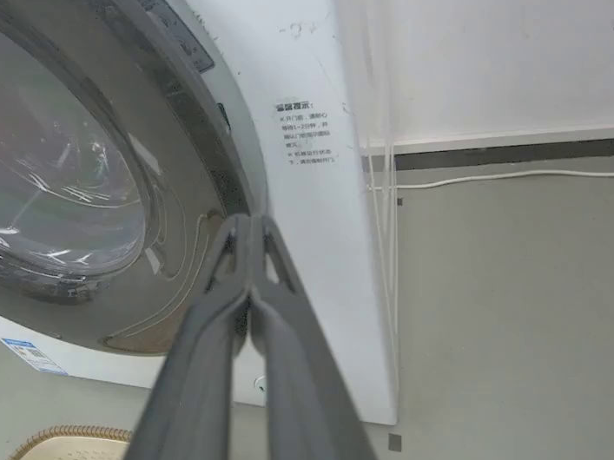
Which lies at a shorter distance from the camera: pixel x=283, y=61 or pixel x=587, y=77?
pixel x=283, y=61

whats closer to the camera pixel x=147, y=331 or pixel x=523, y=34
pixel x=147, y=331

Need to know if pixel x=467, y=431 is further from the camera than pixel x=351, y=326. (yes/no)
yes

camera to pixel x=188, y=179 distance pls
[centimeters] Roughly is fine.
24 centimetres

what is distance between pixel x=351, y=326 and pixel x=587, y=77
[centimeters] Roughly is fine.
65 centimetres

